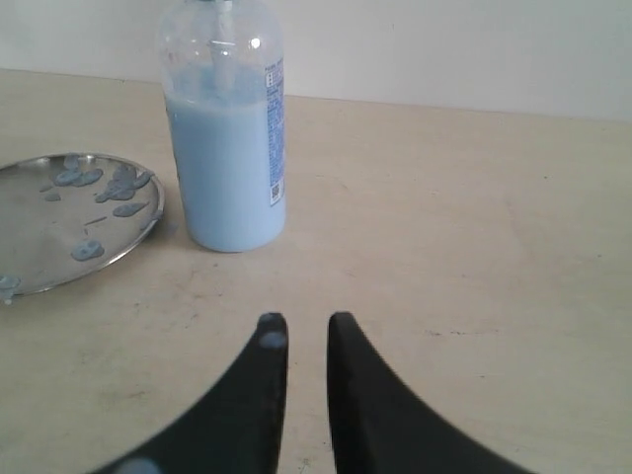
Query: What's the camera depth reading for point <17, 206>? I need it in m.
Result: 0.438
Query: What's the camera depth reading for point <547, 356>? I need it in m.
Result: 0.327
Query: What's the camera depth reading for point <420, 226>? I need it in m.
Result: 0.441
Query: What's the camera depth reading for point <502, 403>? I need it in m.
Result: 0.298
